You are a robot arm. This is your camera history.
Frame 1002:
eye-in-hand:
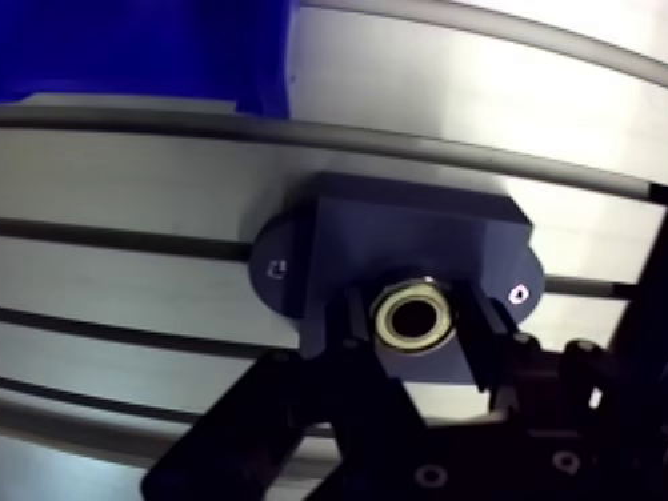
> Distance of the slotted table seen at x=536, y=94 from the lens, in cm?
17.0 centimeters
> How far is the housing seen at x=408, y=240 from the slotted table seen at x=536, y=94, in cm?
7.2 centimeters
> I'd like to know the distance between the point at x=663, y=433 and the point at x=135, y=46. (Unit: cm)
17.6 centimeters
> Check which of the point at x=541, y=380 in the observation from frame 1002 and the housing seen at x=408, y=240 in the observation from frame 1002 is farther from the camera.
the housing seen at x=408, y=240 in the observation from frame 1002
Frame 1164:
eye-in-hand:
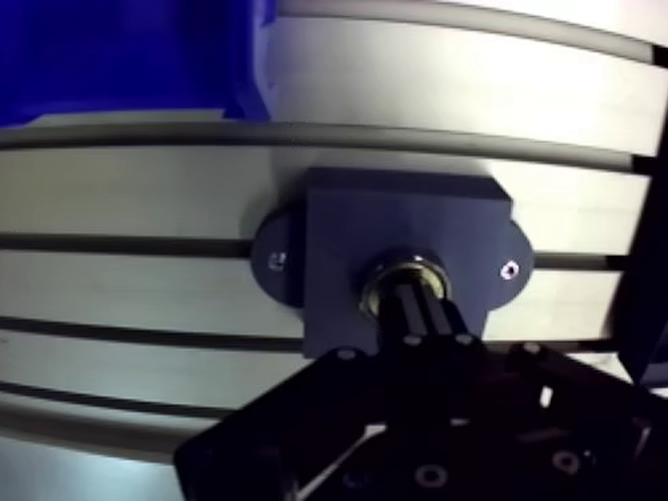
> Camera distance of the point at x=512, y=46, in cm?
17.4 centimeters
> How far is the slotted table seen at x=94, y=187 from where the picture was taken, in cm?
19.7 centimeters
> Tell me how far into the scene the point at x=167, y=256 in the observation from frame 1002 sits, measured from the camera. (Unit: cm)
19.9 centimeters
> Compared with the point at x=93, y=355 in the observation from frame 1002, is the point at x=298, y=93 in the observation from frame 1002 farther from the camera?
no
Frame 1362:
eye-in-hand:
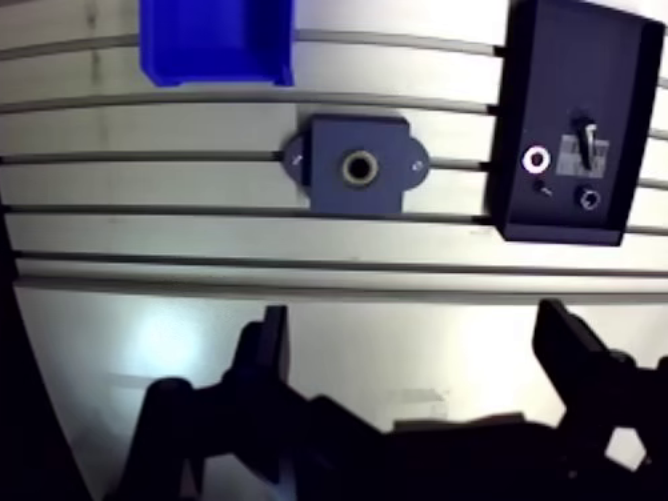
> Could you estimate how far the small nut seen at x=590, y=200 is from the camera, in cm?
42.5 centimeters
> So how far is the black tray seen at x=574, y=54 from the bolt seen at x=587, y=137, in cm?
7.1 centimeters
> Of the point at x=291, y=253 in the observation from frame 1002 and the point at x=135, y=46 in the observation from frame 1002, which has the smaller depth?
the point at x=135, y=46 in the observation from frame 1002
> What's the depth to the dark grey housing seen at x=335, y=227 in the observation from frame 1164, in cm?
18.1 centimeters
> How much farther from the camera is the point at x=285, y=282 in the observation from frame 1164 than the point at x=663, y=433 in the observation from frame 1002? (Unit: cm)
11.1 centimeters
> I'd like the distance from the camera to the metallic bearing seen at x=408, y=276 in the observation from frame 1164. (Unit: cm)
18.1 centimeters
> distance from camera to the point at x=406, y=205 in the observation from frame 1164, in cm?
17.8 centimeters
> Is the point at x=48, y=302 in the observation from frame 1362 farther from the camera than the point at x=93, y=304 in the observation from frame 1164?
yes
